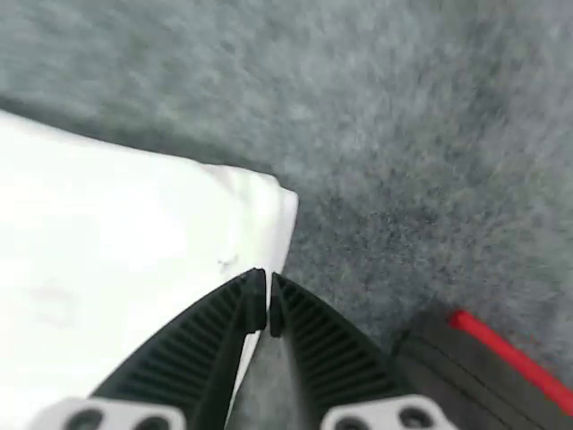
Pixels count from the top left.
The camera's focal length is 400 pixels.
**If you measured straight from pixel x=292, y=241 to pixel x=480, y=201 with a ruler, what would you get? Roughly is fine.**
A string stretched from pixel x=292, y=241 to pixel x=480, y=201 would measure 79 millimetres.

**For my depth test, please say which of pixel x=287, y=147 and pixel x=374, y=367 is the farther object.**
Depth comparison of pixel x=287, y=147 and pixel x=374, y=367: the farther is pixel x=287, y=147.

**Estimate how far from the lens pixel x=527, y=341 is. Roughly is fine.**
The camera is separated from pixel x=527, y=341 by 179 millimetres.

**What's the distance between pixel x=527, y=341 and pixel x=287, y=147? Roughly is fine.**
The distance of pixel x=527, y=341 from pixel x=287, y=147 is about 136 millimetres.

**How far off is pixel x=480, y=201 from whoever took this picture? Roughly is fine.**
Relative to the camera, pixel x=480, y=201 sits at a depth of 165 millimetres.

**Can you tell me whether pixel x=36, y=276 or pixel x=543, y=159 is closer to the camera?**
Comparing how far pixel x=36, y=276 and pixel x=543, y=159 are from the camera, the nearer is pixel x=36, y=276.

